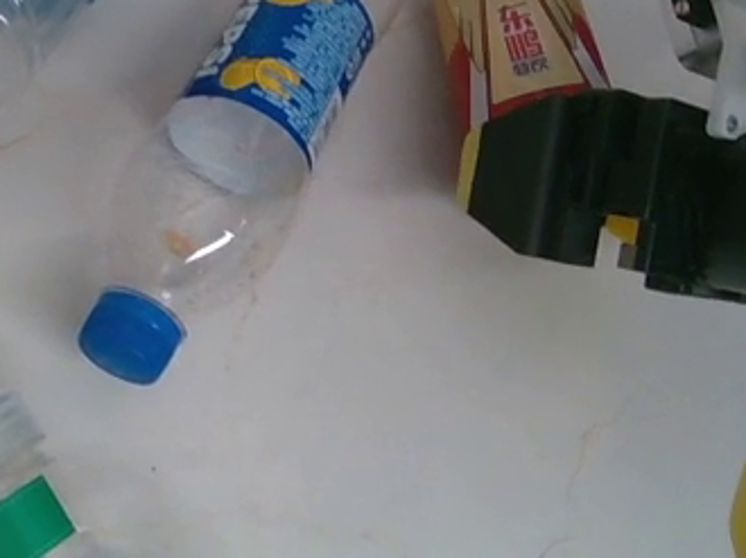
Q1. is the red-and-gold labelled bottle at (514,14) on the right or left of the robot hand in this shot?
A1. right

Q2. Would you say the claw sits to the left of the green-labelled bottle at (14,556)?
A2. No.

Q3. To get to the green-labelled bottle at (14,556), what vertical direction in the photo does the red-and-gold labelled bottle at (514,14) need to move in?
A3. down

